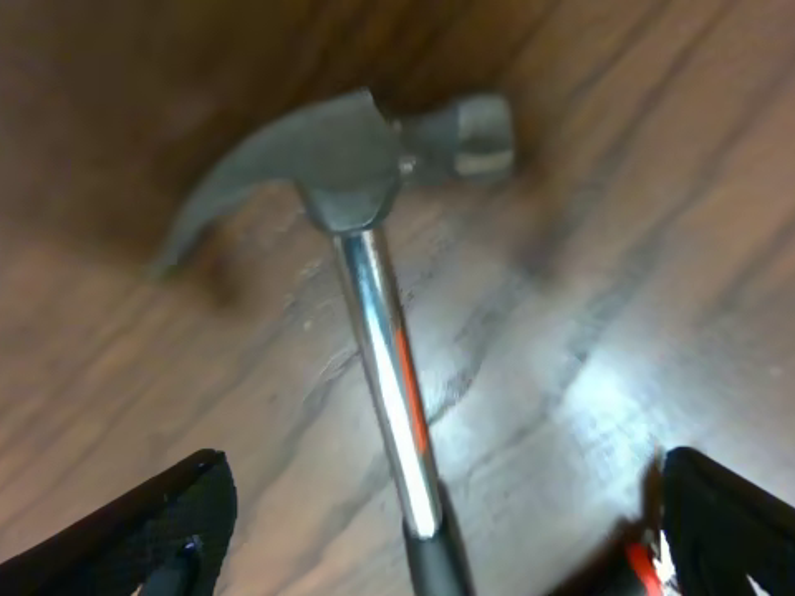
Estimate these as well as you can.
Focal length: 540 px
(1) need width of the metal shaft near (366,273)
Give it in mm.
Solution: My estimate is 11 mm.
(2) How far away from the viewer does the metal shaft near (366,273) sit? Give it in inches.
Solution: Somewhere near 4 in.
